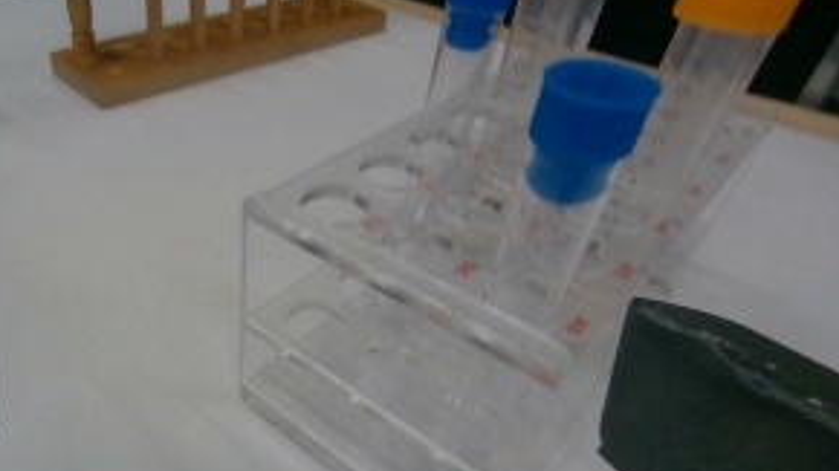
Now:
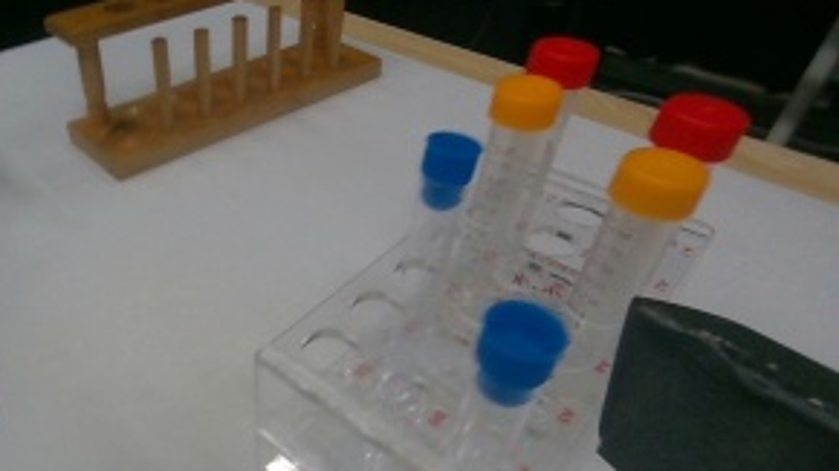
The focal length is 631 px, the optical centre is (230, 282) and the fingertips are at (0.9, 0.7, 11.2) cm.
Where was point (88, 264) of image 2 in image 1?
[63, 184]
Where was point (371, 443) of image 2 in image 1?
[387, 295]
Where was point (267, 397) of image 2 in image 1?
[255, 279]
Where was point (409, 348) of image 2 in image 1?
[429, 205]
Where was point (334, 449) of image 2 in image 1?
[333, 333]
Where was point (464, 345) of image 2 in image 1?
[495, 207]
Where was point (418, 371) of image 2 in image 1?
[441, 225]
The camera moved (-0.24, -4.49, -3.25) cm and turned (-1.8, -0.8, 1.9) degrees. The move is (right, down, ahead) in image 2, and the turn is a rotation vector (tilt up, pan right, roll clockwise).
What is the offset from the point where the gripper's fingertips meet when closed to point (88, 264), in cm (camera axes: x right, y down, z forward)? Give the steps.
Match in image 1: (63, 184)
Lens distortion: small
With the camera's turn undone = (63, 184) rotated by (1.8, 0.8, -1.9) degrees = (68, 169)
Shift in y = 169 − 264 = -95 px
Pixels from centre = 169 − 282 = -113 px
Depth = (focal length × move down − pixels from centre × move ahead) ÷ shift = (631 × (-4.49) − (-113) × (-3.25)) ÷ (-95) = (-2833.19 − 367.25) ÷ (-95) = -3200.44 ÷ (-95) = 33.7 cm
Right of the camera = (x − centre x) × depth ÷ focal length = (88 − 230) × 33.7 ÷ 631 = -7.6 cm
Down from the camera = (y − centre y) × depth ÷ focal length = (264 − 282) × 33.7 ÷ 631 = -1.0 cm
From the fingertips = (right, down, depth) − fingertips = (-7.6, -1.0, 33.7) − (0.9, 0.7, 11.2) = (-8.5, -1.7, 22.5) cm
Between the fingers? no
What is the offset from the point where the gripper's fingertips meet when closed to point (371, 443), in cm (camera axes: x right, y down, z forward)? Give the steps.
Match in image 1: (387, 295)
Lens distortion: small
With the camera's turn undone = (387, 295) rotated by (1.8, 0.8, -1.9) degrees = (396, 270)
Shift in y = 270 − 443 = -173 px
Pixels from centre = 270 − 282 = -12 px
Depth = (focal length × move down − pixels from centre × move ahead) ÷ shift = (631 × (-4.49) − (-12) × (-3.25)) ÷ (-173) = (-2833.19 − 39) ÷ (-173) = -2872.19 ÷ (-173) = 16.6 cm
Right of the camera = (x − centre x) × depth ÷ focal length = (371 − 230) × 16.6 ÷ 631 = 3.7 cm
Down from the camera = (y − centre y) × depth ÷ focal length = (443 − 282) × 16.6 ÷ 631 = 4.2 cm
From the fingertips = (right, down, depth) − fingertips = (3.7, 4.2, 16.6) − (0.9, 0.7, 11.2) = (2.8, 3.5, 5.4) cm
Between the fingers? no
